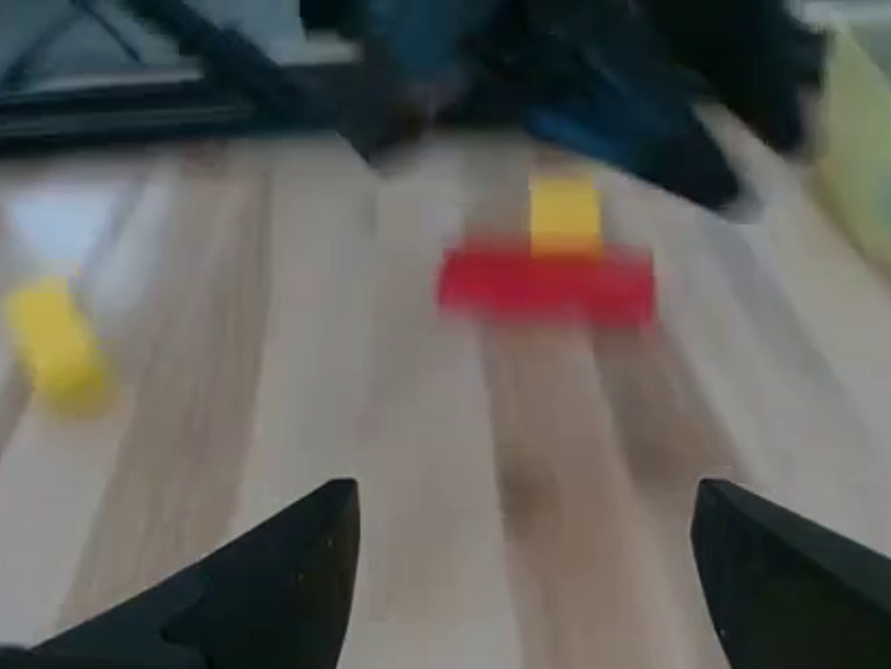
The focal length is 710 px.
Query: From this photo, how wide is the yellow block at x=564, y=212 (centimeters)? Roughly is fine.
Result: about 3 centimeters
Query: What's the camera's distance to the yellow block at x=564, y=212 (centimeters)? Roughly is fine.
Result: about 31 centimeters
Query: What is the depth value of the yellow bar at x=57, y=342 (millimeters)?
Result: about 278 millimeters
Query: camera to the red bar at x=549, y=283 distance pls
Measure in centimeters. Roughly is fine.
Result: about 29 centimeters
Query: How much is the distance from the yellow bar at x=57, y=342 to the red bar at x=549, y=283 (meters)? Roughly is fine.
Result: about 0.20 meters
